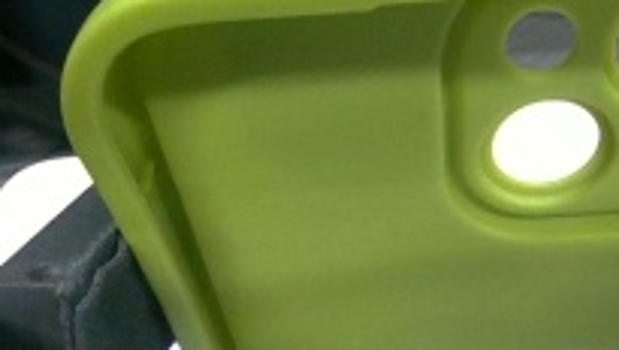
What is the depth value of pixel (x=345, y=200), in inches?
3.0in

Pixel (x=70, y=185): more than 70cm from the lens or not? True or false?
false

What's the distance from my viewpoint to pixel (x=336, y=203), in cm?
7.6cm

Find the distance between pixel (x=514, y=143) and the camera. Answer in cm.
36.7cm

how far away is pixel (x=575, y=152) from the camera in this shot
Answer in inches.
13.9in

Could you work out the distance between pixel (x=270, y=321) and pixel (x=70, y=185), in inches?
13.5in

